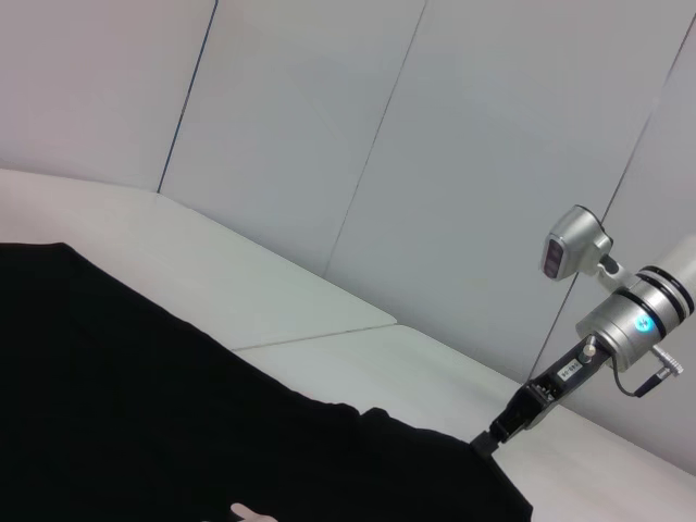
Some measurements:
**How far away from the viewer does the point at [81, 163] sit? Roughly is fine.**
around 44 inches

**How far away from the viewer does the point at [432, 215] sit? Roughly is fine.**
around 40 inches

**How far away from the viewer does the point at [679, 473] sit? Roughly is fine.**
around 32 inches

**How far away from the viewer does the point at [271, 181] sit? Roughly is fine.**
around 45 inches

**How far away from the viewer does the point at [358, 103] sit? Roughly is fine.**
around 42 inches

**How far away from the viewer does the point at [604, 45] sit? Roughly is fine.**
around 35 inches

